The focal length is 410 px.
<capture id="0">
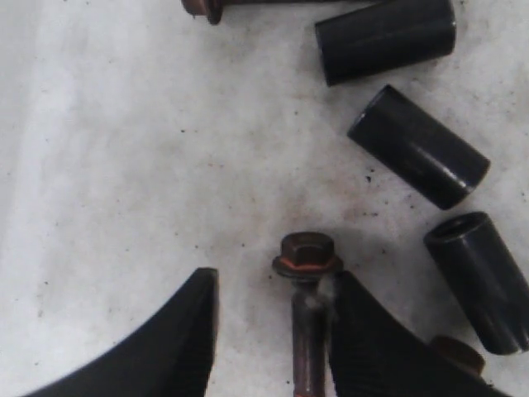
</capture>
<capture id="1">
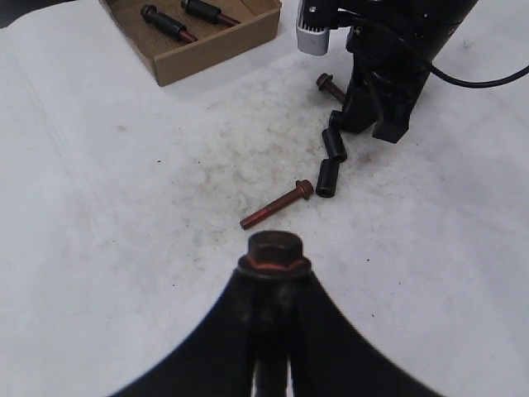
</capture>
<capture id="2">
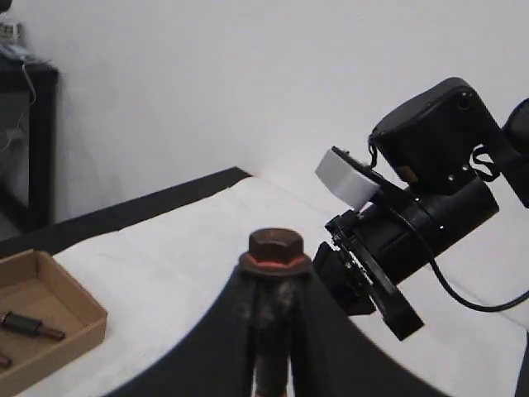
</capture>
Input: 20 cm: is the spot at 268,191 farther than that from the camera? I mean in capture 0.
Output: no
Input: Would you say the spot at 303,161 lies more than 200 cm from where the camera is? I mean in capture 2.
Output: no
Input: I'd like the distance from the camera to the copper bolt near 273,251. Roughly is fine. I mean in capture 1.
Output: about 11 cm
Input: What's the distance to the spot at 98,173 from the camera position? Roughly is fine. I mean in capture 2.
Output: about 130 cm
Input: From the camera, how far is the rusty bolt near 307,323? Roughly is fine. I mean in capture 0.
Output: about 12 cm
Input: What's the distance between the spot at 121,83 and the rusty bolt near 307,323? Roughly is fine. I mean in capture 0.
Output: about 10 cm
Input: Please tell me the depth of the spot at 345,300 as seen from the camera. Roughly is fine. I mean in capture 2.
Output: about 32 cm
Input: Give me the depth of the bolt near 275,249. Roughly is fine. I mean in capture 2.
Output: about 11 cm
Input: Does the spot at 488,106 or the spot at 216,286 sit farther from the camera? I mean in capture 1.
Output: the spot at 488,106
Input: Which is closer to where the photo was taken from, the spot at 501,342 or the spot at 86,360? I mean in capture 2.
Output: the spot at 86,360
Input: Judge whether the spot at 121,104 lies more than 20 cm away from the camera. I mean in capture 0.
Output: no
